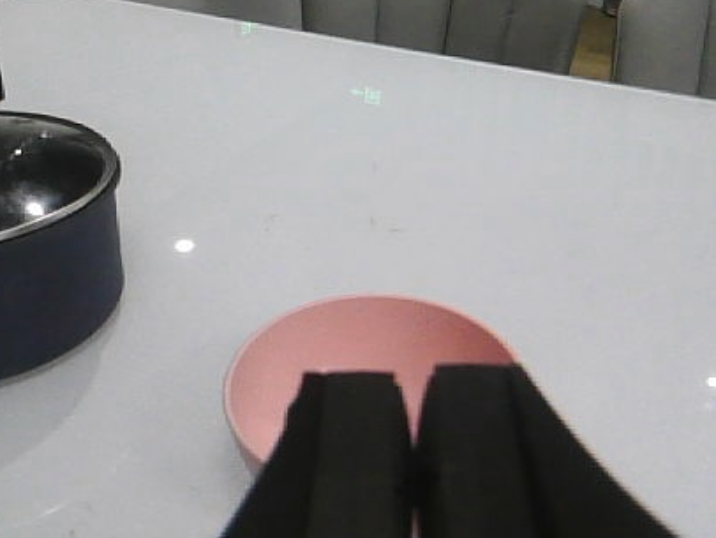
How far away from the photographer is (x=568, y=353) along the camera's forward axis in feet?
1.65

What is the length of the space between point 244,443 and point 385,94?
55.4cm

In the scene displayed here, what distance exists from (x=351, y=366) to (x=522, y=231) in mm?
227

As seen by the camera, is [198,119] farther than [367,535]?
Yes

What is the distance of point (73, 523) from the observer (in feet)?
1.30

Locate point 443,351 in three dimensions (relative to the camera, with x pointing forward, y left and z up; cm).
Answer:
(43.5, -4.3, -4.1)

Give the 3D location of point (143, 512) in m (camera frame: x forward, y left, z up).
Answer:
(0.402, 0.095, -0.107)

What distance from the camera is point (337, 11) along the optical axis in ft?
4.65

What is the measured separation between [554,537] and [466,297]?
47.3cm

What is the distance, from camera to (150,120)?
0.78 m

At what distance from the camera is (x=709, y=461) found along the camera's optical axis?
43.2 cm

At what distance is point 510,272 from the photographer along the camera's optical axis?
57.5cm

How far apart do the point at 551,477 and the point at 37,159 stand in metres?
0.46

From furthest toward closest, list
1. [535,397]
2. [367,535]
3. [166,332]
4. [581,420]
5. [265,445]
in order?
[166,332] > [581,420] > [265,445] > [535,397] > [367,535]

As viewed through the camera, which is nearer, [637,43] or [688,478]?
[688,478]

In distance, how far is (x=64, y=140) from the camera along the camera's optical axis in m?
0.51

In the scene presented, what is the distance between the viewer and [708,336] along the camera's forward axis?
0.52 m

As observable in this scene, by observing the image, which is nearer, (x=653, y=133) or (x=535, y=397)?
(x=535, y=397)

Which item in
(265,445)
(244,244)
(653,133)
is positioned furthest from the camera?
(653,133)

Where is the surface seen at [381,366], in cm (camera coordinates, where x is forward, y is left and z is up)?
(44.2, -1.2, -4.9)

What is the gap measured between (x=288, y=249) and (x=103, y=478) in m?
0.22

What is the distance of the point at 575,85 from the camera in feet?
2.89

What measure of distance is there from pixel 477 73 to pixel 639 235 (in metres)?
0.35
